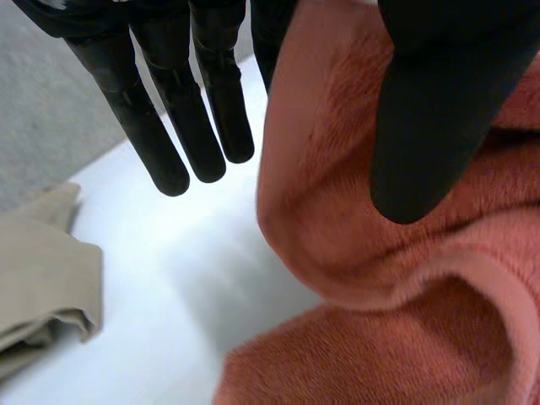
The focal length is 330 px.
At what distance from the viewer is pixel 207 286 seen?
230 mm

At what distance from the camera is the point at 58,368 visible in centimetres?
22.8

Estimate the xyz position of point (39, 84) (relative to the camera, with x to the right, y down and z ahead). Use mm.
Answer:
(-380, -198, 538)

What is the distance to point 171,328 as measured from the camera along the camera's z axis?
214mm

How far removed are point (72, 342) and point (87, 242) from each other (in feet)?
0.45

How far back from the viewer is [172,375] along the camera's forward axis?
188 mm

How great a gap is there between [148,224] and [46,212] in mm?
126

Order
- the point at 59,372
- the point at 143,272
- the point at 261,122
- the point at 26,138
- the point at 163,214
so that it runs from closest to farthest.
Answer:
the point at 59,372, the point at 143,272, the point at 163,214, the point at 261,122, the point at 26,138

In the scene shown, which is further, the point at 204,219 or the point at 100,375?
the point at 204,219

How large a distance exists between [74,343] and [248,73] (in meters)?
0.51

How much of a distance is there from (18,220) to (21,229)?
0.69 inches

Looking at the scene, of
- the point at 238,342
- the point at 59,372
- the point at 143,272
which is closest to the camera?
the point at 238,342

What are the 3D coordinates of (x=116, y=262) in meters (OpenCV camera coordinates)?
(-0.139, 0.052, 0.298)

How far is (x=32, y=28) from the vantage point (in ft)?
1.68

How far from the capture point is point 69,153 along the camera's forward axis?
591mm

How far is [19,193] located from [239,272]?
53.9 cm

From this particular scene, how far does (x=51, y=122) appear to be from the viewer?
22.15 inches

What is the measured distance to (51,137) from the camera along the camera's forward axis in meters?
0.57

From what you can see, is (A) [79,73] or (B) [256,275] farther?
(A) [79,73]

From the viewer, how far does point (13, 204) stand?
56.8cm

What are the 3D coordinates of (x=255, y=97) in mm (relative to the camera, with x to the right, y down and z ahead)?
(-23, -157, 481)

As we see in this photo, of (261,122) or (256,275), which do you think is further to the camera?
(261,122)

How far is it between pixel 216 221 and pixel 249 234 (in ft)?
0.14
